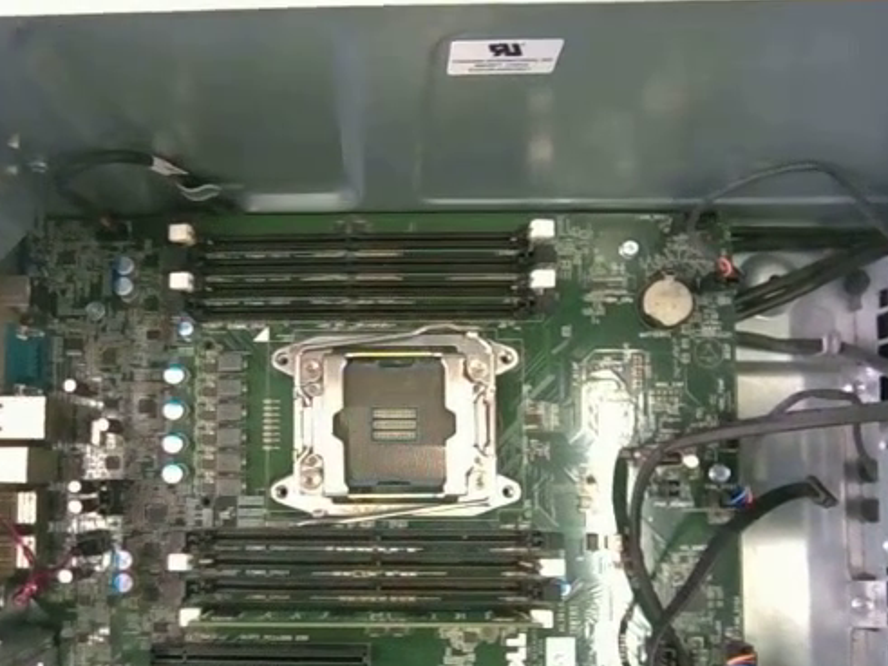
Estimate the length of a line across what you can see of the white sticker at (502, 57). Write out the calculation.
Actual size ~ 3.1 cm
Edge pixels: (447, 57), (557, 57)
Size in the image = 557 - 447 = 110 px
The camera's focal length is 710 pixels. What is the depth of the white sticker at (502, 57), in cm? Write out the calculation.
Distance = focal length * actual size / size in the image = 710 * 3.1 / 110 = 20.0 cm
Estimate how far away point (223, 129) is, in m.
0.24
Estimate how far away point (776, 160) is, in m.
0.26
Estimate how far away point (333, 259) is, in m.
0.30
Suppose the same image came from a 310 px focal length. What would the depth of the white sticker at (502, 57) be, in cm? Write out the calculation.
Distance = focal length * actual size / size in the image = 310 * 3.1 / 110 = 8.7 cm
